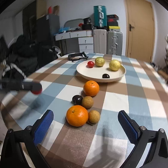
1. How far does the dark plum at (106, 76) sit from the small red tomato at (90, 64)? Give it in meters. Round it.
0.13
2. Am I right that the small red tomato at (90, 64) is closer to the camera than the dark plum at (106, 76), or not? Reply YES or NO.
NO
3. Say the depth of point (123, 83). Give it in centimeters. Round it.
26
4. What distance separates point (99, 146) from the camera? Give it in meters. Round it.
0.11
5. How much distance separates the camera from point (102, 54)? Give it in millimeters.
603
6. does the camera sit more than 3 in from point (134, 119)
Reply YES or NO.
YES
